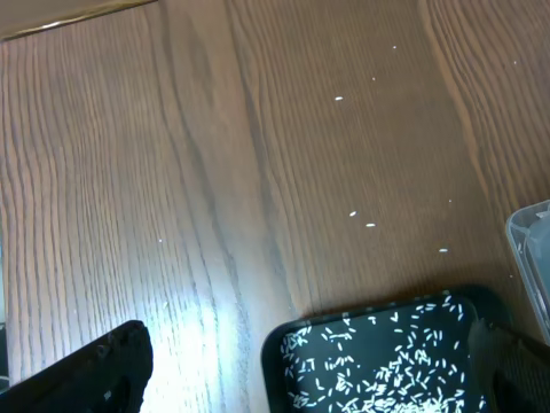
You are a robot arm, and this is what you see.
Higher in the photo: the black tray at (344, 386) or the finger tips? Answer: The finger tips
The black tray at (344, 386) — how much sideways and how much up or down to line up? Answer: Right by 0.031 m / down by 0.194 m
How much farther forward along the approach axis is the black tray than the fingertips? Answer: Roughly 0.138 m
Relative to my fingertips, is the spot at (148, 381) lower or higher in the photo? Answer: Lower
